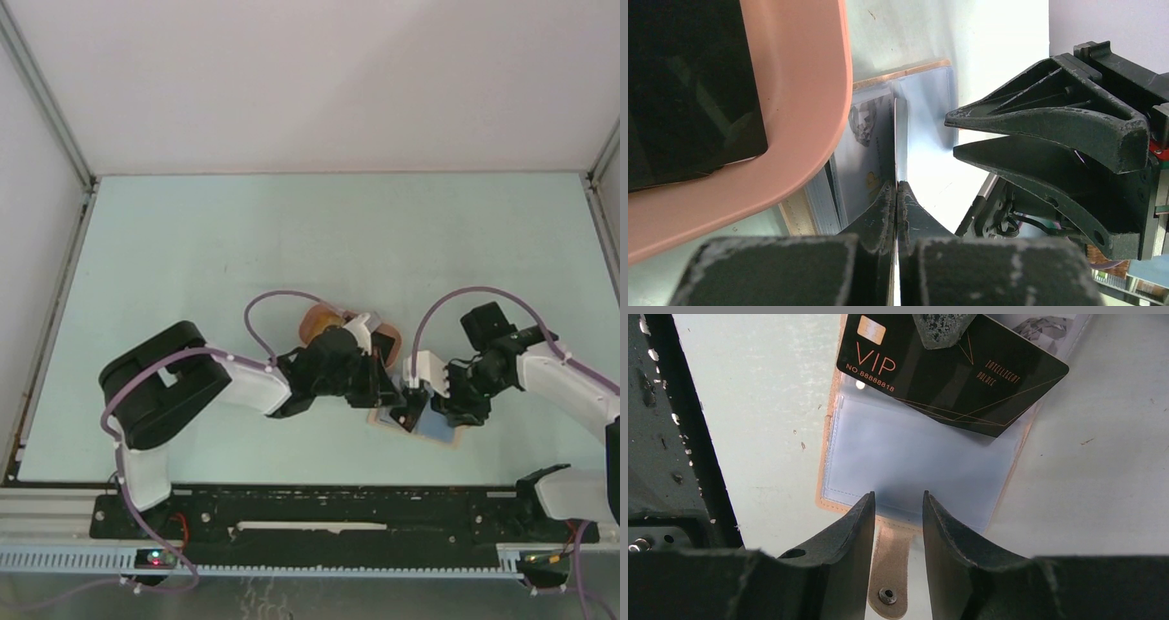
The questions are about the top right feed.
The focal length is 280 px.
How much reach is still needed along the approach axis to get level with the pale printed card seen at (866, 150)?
~11 millimeters.

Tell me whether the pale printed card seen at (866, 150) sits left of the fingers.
Yes.

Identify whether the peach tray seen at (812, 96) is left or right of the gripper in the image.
Left.

